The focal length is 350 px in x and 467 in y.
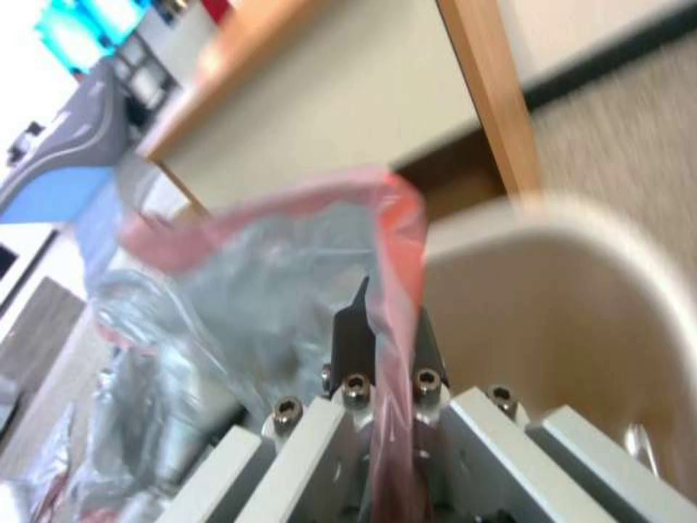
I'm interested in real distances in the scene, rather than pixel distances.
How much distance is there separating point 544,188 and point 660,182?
0.511ft

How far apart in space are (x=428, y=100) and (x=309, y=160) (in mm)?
147

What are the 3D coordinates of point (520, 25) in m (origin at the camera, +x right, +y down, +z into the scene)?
(0.316, -0.324, 0.646)

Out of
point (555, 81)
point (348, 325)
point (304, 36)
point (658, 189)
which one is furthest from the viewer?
point (555, 81)

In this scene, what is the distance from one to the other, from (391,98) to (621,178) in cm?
43.3

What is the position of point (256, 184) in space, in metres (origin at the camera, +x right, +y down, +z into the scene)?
(-0.119, -0.074, 0.459)

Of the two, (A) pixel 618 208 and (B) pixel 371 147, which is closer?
(B) pixel 371 147

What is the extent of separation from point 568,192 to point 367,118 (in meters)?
0.41

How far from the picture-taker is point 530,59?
0.68 meters

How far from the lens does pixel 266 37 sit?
12.28 inches

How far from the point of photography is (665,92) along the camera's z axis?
57.5 centimetres

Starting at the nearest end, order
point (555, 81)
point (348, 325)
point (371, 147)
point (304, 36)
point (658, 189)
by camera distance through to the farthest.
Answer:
point (348, 325)
point (304, 36)
point (371, 147)
point (658, 189)
point (555, 81)

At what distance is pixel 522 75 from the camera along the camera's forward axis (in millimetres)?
691

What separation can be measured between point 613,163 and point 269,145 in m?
0.55

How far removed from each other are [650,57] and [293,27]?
26.44 inches

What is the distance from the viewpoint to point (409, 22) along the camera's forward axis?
309 mm

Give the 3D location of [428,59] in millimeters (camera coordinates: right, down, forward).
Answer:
(74, -140, 328)

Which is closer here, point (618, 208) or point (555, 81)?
point (618, 208)

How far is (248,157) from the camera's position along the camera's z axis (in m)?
0.43

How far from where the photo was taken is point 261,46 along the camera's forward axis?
1.046 ft

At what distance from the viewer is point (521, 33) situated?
0.65 meters

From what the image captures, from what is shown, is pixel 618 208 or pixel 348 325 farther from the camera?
pixel 618 208

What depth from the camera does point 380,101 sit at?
1.188ft
